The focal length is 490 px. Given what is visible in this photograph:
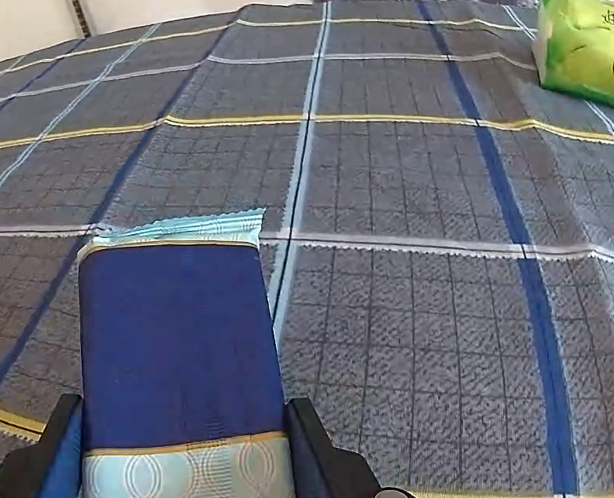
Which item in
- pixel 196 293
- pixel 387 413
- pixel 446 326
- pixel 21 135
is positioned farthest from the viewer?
pixel 21 135

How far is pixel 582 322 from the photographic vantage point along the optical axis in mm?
166

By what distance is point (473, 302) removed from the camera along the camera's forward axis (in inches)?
7.03

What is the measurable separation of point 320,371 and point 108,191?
16.7cm

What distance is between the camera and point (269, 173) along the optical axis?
25.1cm

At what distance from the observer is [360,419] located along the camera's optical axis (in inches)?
5.79

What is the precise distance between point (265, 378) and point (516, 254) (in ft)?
0.44

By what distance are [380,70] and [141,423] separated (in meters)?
0.31

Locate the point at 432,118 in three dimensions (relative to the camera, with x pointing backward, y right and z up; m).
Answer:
(-0.283, 0.080, 0.079)

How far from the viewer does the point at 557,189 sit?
0.740 feet

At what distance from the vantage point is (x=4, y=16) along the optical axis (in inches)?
25.79

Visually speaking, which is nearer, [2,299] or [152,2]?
[2,299]

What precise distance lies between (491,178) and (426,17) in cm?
28.6

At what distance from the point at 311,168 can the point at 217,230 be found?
124 mm

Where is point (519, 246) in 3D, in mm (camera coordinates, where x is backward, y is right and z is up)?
(-199, 94, 3)

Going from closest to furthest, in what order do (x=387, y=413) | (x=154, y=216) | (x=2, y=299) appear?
(x=387, y=413) → (x=2, y=299) → (x=154, y=216)

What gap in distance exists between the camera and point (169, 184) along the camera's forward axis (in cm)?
25.3

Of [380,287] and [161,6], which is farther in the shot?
[161,6]

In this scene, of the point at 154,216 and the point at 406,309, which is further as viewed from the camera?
the point at 154,216

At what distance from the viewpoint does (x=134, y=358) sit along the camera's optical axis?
0.11 m

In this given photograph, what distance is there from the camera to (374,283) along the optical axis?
189 millimetres

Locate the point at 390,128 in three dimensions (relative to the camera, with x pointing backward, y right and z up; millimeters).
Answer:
(-276, 51, 70)

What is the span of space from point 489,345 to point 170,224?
0.384ft
